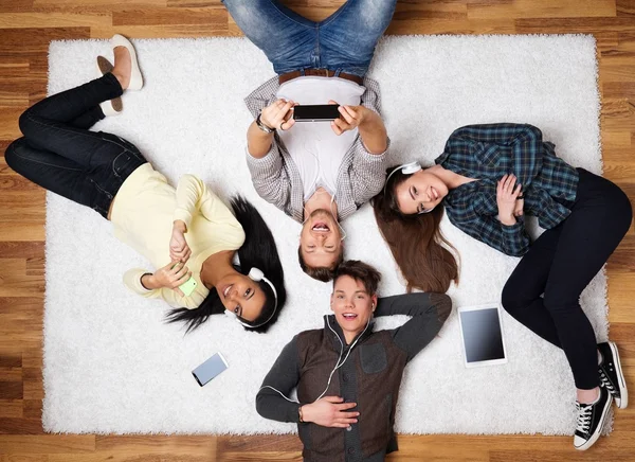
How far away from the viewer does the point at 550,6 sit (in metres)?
2.61

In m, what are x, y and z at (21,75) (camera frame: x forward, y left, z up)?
(2.68, 1.37, 0.72)

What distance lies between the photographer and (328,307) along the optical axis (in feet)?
8.29

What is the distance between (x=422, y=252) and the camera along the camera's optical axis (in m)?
2.50

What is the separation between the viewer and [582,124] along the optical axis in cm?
256

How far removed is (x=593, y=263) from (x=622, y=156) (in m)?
0.63

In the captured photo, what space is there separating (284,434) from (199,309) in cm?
65

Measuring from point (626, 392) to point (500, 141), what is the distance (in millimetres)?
1174

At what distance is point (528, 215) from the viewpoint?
2521 mm

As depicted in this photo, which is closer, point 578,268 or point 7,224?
point 578,268

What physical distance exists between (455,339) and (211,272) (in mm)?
1081

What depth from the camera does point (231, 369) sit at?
8.27 ft

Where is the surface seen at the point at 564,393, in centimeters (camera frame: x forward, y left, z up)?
(248, -106, -70)

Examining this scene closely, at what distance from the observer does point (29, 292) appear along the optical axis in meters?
2.60

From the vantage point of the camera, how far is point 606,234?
2209mm

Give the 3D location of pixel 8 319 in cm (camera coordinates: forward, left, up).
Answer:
(260, 139, -40)

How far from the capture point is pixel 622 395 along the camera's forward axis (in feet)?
7.88

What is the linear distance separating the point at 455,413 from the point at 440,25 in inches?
67.7

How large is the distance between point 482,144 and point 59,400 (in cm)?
211
